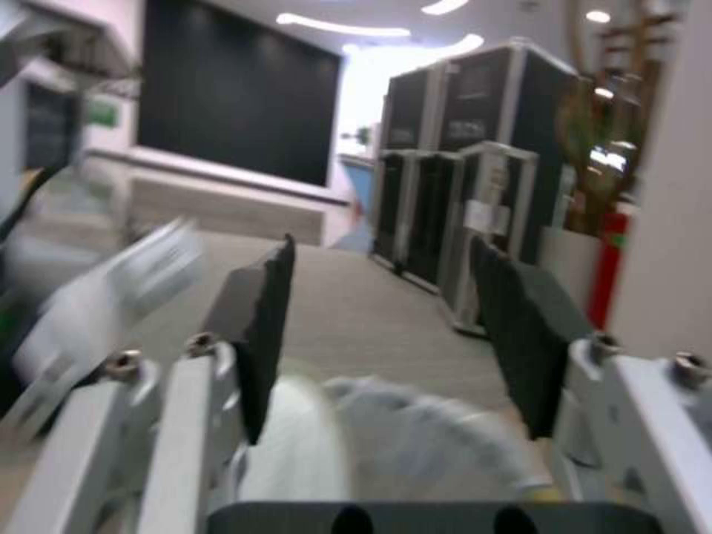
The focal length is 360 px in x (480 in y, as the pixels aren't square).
Between the spot at pixel x=599, y=84 and the spot at pixel x=346, y=270, the one that lies farther from the camera is the spot at pixel x=346, y=270.
The camera is separated from the spot at pixel x=693, y=167 by 1.2 m.
The spot at pixel x=551, y=160 is at a depth of 2.5 m.
The vector from the spot at pixel x=599, y=84 to the spot at pixel x=551, y=160 has a length of 0.7 m.
A straight line from the spot at pixel x=346, y=270 to the spot at pixel x=690, y=285 would be 1.9 m long.
By my estimate, the spot at pixel x=100, y=47 is 1.3 m from the camera.
The distance of the spot at pixel x=308, y=324 from the spot at pixel x=100, y=47 is about 1.1 m.
The range from the camera to the spot at pixel x=690, y=285 is 1.2 m.
